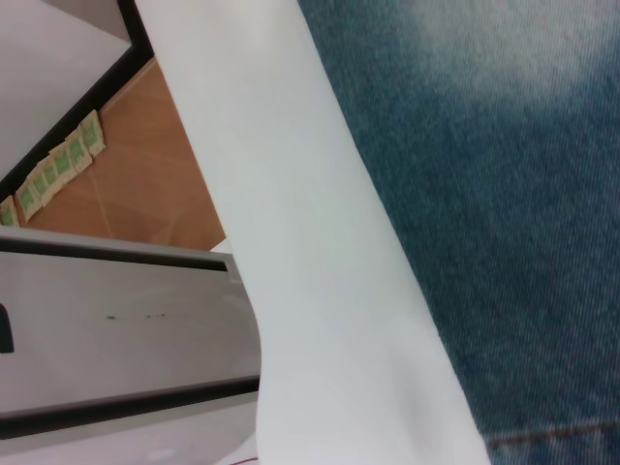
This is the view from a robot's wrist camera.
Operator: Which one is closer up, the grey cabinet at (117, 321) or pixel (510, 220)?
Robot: pixel (510, 220)
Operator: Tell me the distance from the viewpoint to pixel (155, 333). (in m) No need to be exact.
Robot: approx. 0.54 metres
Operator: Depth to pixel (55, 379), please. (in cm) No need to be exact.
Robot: approx. 43 centimetres
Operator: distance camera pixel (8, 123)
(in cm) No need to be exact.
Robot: approx. 147 centimetres
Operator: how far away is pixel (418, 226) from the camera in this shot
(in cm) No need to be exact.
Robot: approx. 22 centimetres
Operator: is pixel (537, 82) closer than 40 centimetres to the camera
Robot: yep
